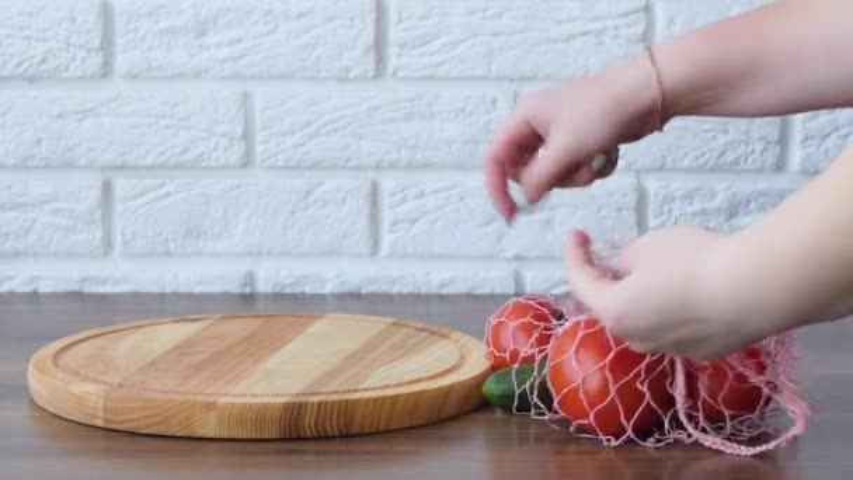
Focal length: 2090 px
lens-to-gold bracelet distance: 1.25 meters
lens-to-point 776,280 distance: 1.03 meters
lens-to-green cucumber distance: 1.34 meters
lens-to-red tomato located at 608,382 distance: 1.25 meters
lens-to-pink mesh bag distance: 1.25 meters
lens-to-white painted brick located at 387,280 distance: 1.86 meters
Distance (the pink mesh bag located at 643,382, the red tomato located at 608,382): 0.02 meters
depth margin point 278,48 over point 716,309: 0.79 meters
